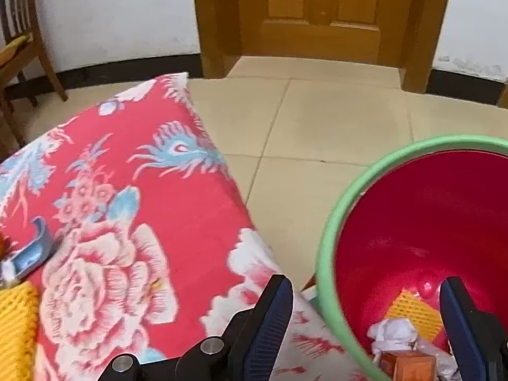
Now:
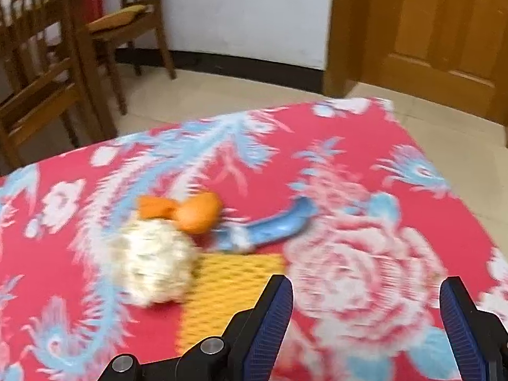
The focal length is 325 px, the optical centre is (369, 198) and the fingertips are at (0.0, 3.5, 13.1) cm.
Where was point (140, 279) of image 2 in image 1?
out of view
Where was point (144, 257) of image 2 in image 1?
out of view
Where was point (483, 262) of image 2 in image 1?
[226, 252]
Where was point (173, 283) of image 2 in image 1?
out of view
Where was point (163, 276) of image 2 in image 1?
out of view
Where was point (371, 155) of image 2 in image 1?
[133, 145]
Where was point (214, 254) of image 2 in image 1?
out of view
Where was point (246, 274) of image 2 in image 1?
[9, 307]
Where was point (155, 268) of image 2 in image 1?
out of view
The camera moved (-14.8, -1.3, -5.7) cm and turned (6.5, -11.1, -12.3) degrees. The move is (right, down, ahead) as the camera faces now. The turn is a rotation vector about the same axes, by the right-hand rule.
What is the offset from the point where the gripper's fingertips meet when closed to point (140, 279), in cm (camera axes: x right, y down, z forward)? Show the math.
Match in image 1: out of view, so can't triangulate
Depth ≈ 15.3 cm
Right of the camera ≈ -13.5 cm
Down from the camera ≈ 4.8 cm
From the fingertips = (right, down, depth) - fingertips = (-13.5, 4.8, 15.3) - (0.0, 3.5, 13.1) = (-13.5, 1.3, 2.2) cm
Between the fingers? no
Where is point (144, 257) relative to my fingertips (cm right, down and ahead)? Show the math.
Match in image 1: out of view, so can't triangulate
Depth ≈ 15.8 cm
Right of the camera ≈ -13.4 cm
Down from the camera ≈ 3.5 cm
From the fingertips = (right, down, depth) - fingertips = (-13.4, 3.5, 15.8) - (0.0, 3.5, 13.1) = (-13.4, 0.0, 2.7) cm
Between the fingers? no
